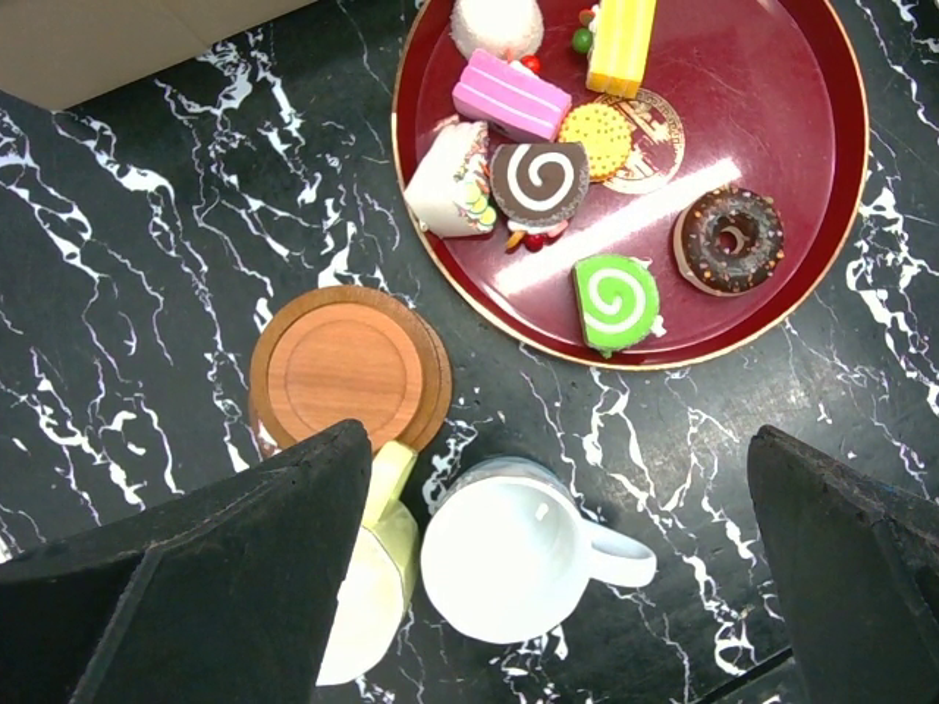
### If this photo were mirrored left-to-right, would the chocolate donut at x=731, y=211 then appear to the left of the white mug at x=515, y=553?
yes

### Horizontally speaking, is the white mug at x=515, y=553 between the chocolate donut at x=731, y=211 and the right edge of the image?
no

